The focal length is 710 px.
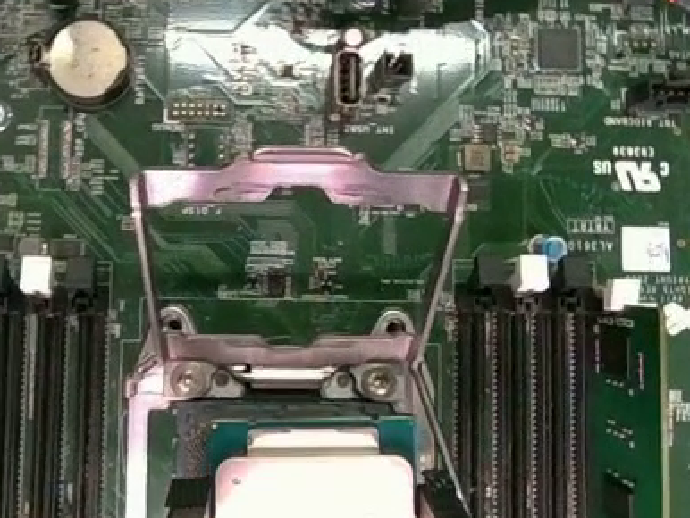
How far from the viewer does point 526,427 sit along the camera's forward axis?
0.18 metres

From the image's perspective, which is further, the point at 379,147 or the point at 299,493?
the point at 379,147

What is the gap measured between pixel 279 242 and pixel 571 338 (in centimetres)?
7.6

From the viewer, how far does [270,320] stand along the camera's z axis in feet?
0.59

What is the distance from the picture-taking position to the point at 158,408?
0.565 ft

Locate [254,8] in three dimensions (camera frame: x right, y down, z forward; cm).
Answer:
(-2.4, -6.6, 18.0)

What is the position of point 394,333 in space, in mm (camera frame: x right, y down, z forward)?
(12, 19, 183)

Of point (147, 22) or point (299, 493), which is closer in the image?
point (299, 493)

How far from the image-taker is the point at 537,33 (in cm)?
19.1

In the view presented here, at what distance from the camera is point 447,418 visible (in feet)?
0.60

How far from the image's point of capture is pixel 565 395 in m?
0.18

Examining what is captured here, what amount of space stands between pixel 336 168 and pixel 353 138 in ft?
0.19

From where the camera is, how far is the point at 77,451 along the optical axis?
170 mm

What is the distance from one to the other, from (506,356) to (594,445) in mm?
29

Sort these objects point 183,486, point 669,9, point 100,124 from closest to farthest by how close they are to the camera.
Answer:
point 183,486
point 100,124
point 669,9

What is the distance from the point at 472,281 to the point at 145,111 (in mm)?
92

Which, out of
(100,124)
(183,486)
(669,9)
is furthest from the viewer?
(669,9)

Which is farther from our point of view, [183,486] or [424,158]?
[424,158]

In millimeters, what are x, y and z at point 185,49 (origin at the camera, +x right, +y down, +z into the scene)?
(-41, -54, 178)

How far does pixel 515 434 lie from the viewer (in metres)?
0.18

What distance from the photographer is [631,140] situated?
0.19 m

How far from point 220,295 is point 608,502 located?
104 mm
